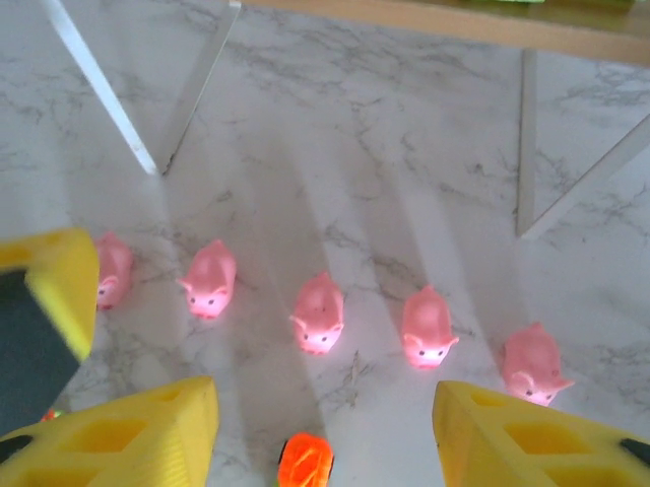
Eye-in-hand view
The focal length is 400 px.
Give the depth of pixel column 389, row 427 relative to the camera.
approx. 24.0 centimetres

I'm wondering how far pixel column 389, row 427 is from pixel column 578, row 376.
approx. 12.6 centimetres

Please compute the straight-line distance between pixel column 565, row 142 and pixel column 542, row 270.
approx. 12.1 centimetres

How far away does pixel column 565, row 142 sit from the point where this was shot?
approx. 32.7 centimetres

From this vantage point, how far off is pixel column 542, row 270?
approx. 28.2 centimetres

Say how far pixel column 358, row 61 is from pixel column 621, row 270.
approx. 27.1 centimetres

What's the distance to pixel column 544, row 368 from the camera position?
approx. 23.0 centimetres

